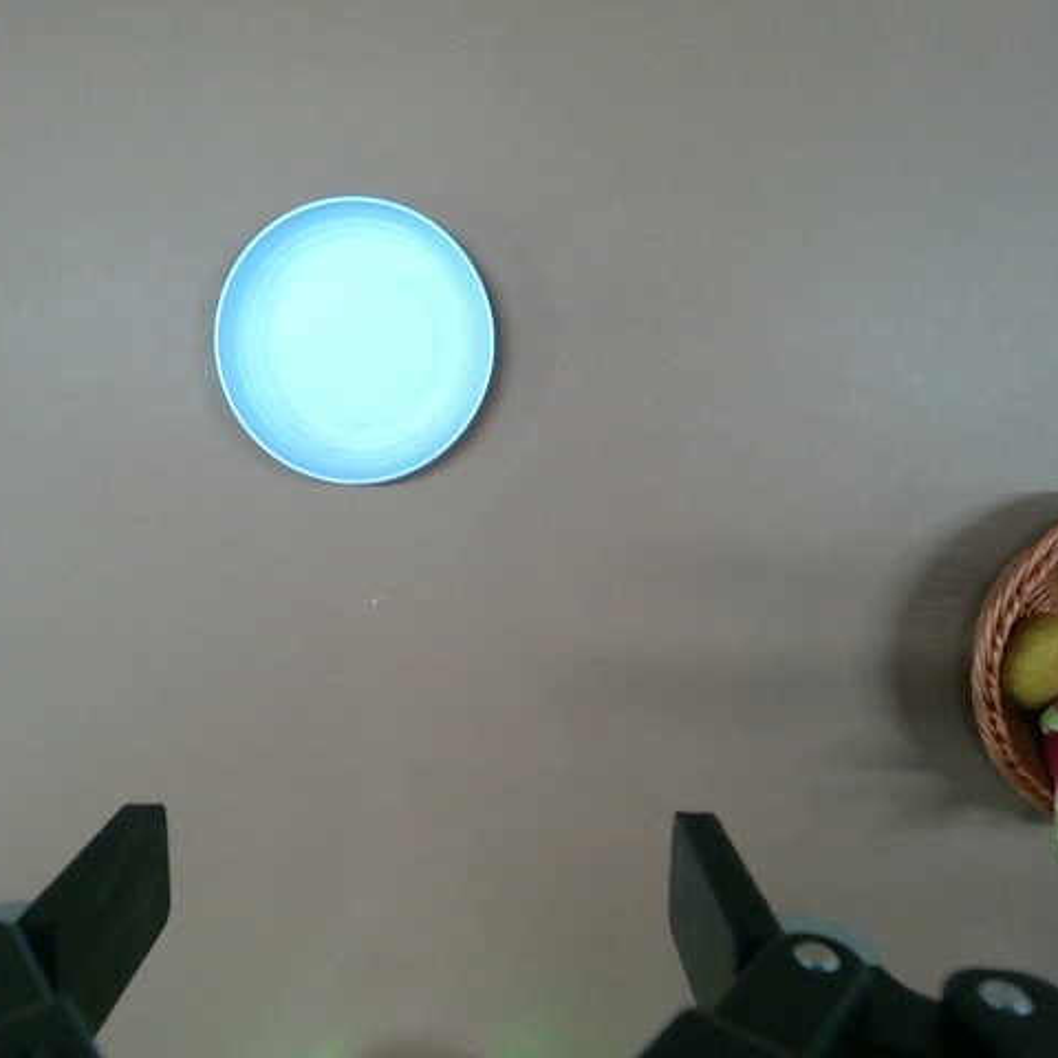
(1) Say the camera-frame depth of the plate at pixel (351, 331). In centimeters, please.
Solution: That's 61.5 cm.
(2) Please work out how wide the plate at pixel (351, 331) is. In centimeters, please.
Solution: Around 19.8 cm across.
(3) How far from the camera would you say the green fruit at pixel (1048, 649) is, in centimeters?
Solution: About 57.0 cm.
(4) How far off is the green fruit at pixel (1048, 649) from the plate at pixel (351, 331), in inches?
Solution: Looks like 20.7 in.
